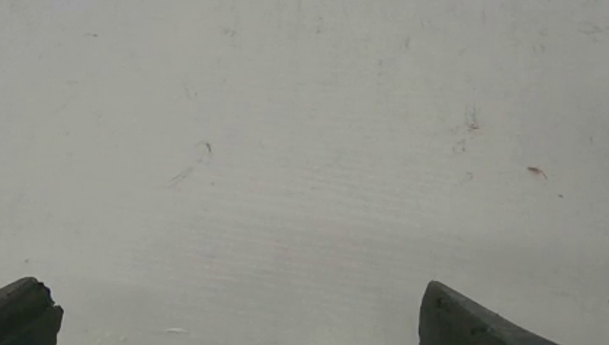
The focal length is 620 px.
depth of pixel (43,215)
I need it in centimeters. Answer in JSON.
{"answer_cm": 20.6}
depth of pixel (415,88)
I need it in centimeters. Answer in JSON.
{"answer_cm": 24.1}
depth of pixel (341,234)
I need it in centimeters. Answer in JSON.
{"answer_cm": 20.7}
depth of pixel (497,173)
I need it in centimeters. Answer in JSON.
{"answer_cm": 22.2}
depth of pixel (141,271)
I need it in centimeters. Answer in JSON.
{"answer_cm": 19.6}
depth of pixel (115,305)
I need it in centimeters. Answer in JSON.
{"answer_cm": 19.0}
